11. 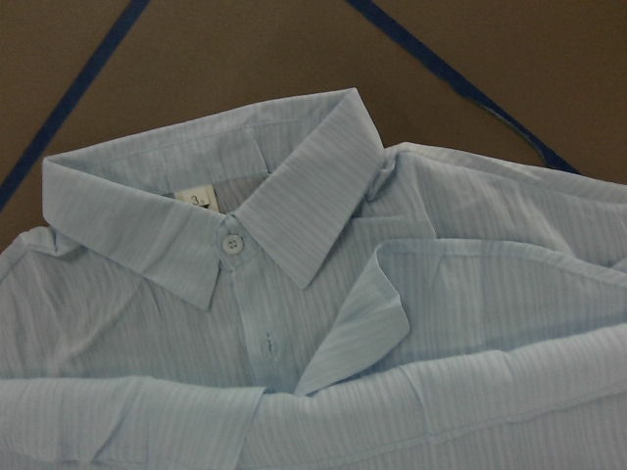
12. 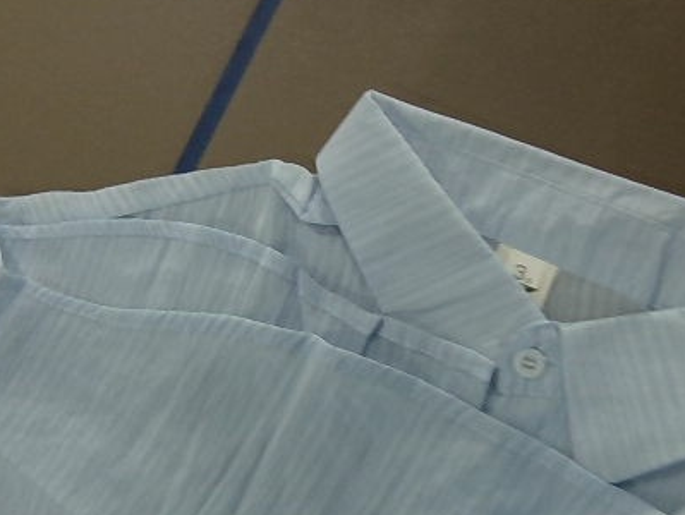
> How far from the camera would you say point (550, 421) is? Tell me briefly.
0.301 m from the camera.
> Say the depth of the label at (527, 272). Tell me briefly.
Somewhere near 0.312 m.
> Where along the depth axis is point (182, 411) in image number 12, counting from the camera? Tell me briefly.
It's 0.349 m away.
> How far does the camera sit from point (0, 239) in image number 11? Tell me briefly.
Depth: 0.295 m.
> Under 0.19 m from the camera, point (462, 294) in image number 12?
No
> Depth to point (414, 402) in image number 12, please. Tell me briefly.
The camera is 0.318 m from point (414, 402) in image number 12.
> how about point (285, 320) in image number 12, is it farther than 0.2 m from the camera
Yes
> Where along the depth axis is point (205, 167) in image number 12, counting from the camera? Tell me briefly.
Roughly 0.364 m from the viewpoint.
